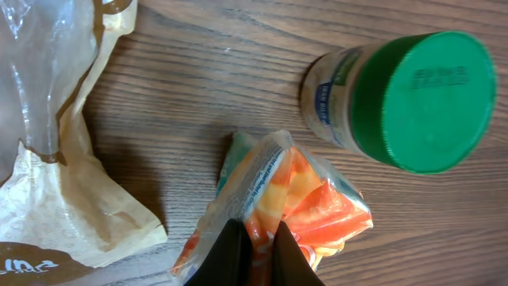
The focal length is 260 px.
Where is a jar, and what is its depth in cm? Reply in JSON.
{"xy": [399, 94], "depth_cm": 11.1}
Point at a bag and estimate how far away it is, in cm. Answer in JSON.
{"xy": [76, 225], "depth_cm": 11.0}
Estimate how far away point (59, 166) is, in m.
0.104
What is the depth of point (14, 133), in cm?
10.3
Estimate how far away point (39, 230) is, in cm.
11.2
